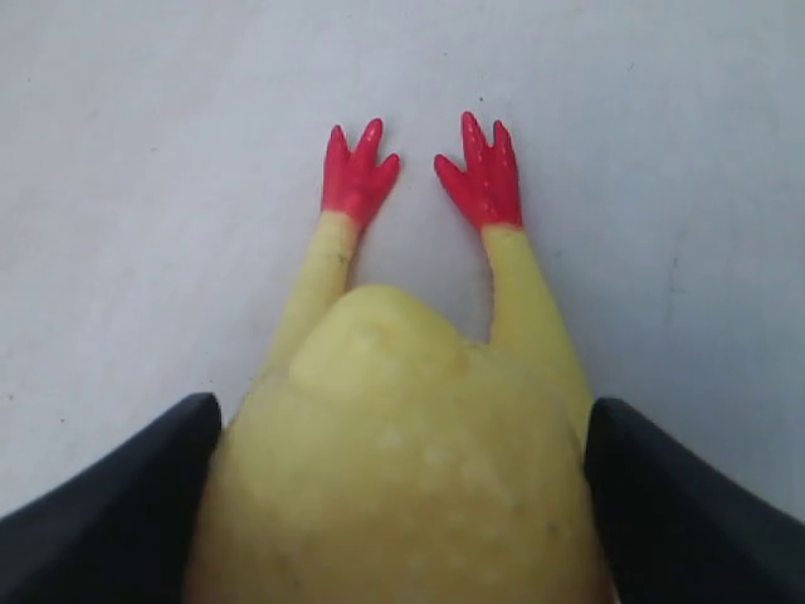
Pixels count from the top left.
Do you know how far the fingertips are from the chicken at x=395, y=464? 2.8 centimetres
